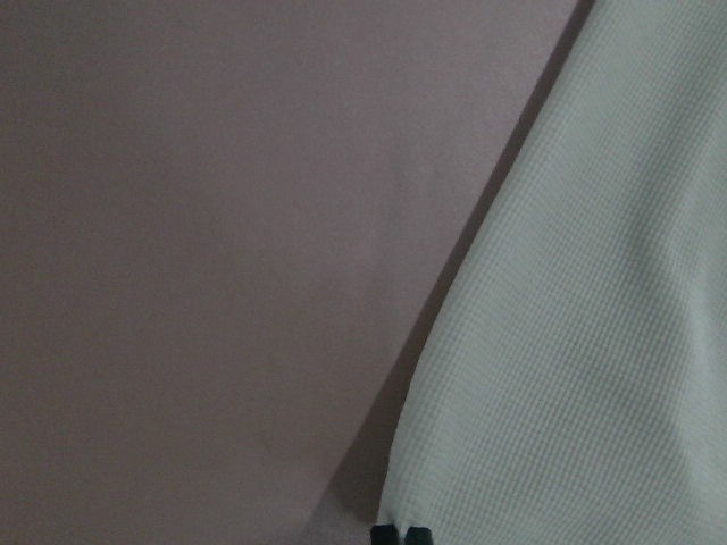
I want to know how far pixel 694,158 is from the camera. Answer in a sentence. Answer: The camera is separated from pixel 694,158 by 19.9 centimeters.
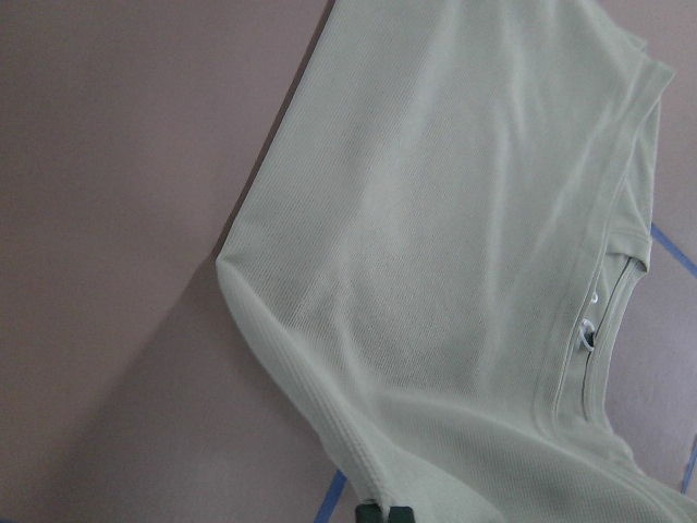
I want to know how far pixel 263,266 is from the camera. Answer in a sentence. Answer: The camera is separated from pixel 263,266 by 31.0 centimeters.
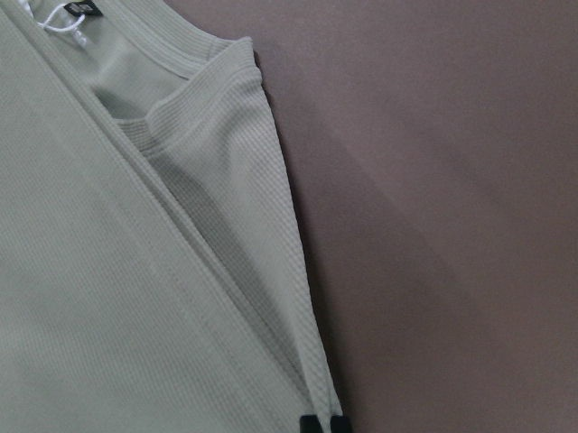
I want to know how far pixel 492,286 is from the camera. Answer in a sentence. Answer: The camera is separated from pixel 492,286 by 18.1 centimeters.
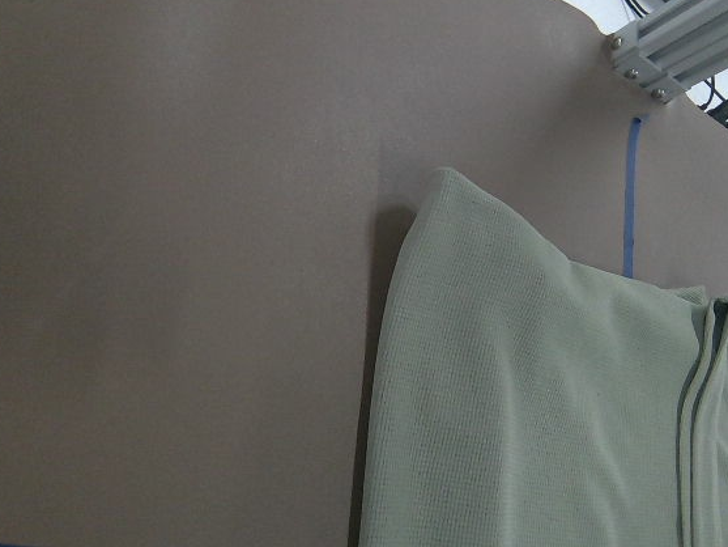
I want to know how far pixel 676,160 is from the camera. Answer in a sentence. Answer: The camera is separated from pixel 676,160 by 48.0 centimeters.
